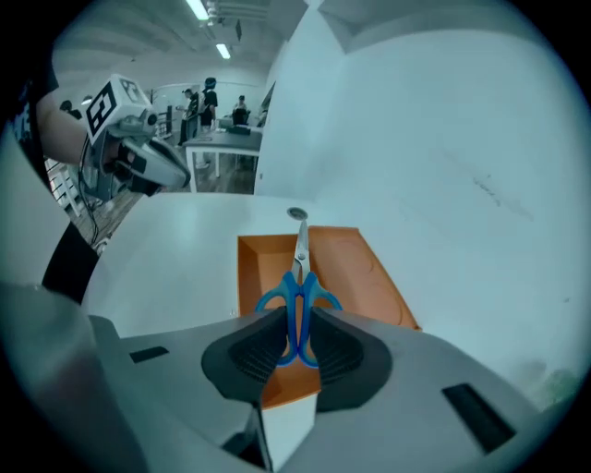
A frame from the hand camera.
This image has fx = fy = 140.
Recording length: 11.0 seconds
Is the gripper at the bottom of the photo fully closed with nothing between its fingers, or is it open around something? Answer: Partly open, around an object
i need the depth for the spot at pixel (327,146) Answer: Approximately 47.5 centimetres.
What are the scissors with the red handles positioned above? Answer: The scissors' handles are actually blue, and they are above an orange box.
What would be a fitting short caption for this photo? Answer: Gripper holding scissors over a box
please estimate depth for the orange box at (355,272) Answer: Approximately 24.8 centimetres.
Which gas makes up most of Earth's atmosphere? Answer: Nitrogen makes up most of Earth's atmosphere.
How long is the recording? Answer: 11.0 seconds
